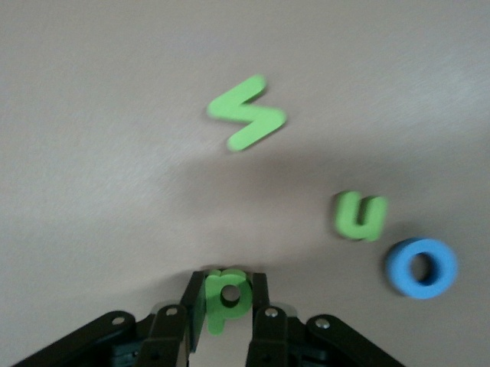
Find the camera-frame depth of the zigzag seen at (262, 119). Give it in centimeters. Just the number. 15.3
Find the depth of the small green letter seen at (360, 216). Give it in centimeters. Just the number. 16.1
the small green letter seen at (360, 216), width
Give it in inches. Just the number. 1.0
